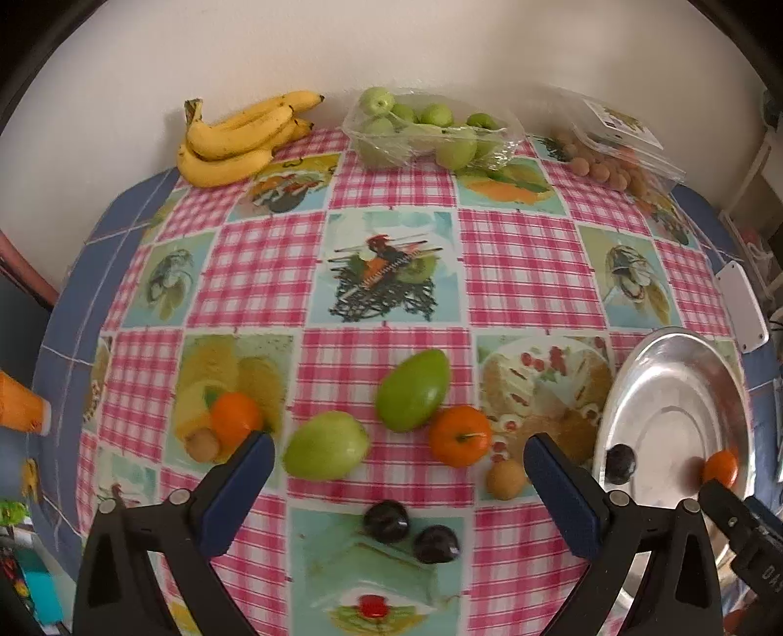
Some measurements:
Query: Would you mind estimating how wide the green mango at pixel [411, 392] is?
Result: Best guess: 0.034 m.
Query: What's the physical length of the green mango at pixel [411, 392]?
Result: Somewhere around 0.052 m.
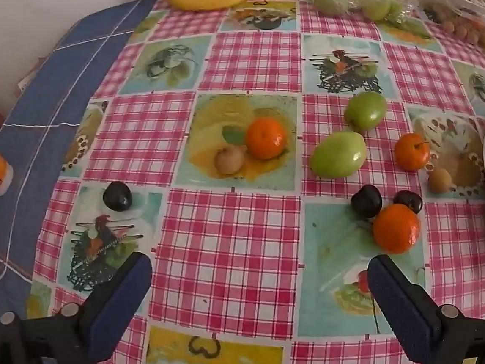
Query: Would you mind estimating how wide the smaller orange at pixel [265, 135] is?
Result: Best guess: 0.036 m.
